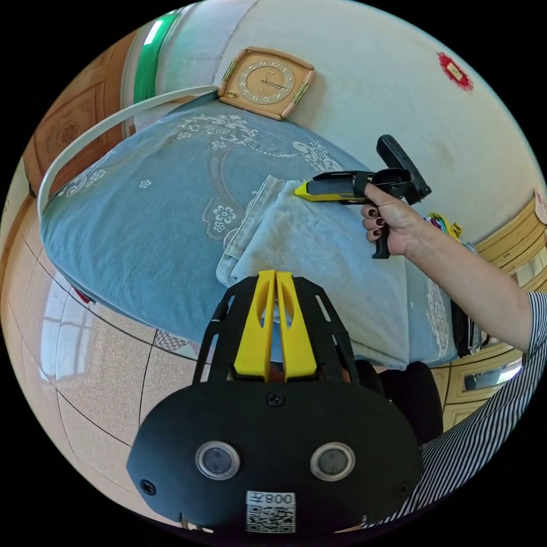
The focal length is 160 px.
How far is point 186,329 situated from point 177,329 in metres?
0.017

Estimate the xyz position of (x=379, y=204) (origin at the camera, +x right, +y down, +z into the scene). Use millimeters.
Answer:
(164, -119, 206)

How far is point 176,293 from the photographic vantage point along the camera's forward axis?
0.230m

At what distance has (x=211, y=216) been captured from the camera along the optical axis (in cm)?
30.2

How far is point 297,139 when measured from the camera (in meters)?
0.629

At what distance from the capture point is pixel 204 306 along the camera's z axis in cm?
24.1

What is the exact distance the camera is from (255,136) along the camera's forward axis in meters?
0.504

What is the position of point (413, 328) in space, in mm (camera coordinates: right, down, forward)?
(452, 161, 397)

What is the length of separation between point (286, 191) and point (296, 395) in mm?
347

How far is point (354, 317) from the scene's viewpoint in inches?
10.59

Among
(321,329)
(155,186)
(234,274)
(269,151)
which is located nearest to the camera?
(321,329)

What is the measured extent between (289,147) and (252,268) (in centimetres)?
66.6

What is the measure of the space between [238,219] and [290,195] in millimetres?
122

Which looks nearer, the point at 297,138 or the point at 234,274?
the point at 234,274

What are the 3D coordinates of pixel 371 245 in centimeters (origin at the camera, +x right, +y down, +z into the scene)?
(25.0, -8.8, 37.4)

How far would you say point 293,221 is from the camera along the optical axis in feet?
0.931

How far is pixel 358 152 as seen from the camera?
83.0cm

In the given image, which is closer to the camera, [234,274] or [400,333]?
[234,274]

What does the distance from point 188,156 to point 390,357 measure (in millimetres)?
727

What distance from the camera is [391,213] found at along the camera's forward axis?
0.648ft

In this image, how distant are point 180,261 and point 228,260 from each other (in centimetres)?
9.1

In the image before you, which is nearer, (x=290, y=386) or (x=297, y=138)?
(x=290, y=386)

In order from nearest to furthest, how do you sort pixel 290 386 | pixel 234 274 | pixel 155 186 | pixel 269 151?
1. pixel 290 386
2. pixel 234 274
3. pixel 155 186
4. pixel 269 151
